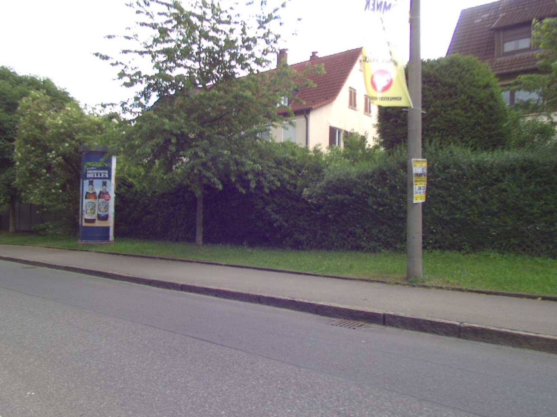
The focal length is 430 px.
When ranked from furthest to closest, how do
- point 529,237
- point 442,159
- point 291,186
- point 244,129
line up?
point 244,129 → point 291,186 → point 442,159 → point 529,237

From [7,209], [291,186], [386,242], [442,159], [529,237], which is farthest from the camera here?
[7,209]

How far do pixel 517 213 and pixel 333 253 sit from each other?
15.9ft

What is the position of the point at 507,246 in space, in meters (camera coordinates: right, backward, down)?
(5.59, -11.02, 0.91)

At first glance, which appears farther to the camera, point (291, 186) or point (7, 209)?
point (7, 209)

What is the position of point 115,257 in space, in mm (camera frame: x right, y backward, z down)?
(-5670, -14503, 1663)

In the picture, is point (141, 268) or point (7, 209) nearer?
point (141, 268)

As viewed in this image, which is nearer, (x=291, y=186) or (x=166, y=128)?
(x=166, y=128)

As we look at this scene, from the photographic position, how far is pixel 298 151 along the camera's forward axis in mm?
15209

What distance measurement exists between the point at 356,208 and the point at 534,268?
16.8 feet

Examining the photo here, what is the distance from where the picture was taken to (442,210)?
38.6ft

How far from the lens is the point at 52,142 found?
18.0 m

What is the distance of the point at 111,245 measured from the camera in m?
17.0

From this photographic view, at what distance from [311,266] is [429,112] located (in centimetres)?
592

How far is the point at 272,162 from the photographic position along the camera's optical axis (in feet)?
46.3

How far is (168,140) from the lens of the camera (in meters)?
12.7

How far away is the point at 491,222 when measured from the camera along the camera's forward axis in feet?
36.4

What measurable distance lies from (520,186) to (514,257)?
67.1 inches

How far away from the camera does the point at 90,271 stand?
11248mm

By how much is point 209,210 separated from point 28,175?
883 centimetres

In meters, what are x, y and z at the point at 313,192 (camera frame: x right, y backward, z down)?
(1.09, -13.66, -0.49)

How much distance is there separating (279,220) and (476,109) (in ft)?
21.9

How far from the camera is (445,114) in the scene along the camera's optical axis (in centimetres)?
1278
